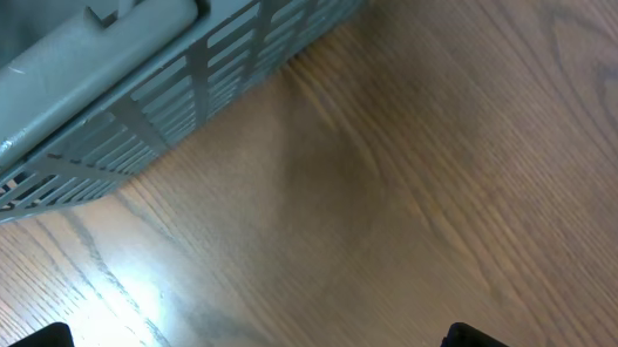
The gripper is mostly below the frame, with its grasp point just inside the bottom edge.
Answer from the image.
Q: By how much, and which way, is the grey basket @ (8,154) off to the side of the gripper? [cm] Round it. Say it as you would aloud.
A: left: five centimetres
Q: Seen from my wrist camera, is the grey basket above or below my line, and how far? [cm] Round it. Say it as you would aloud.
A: up: five centimetres
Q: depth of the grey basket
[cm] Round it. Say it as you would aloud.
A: eight centimetres
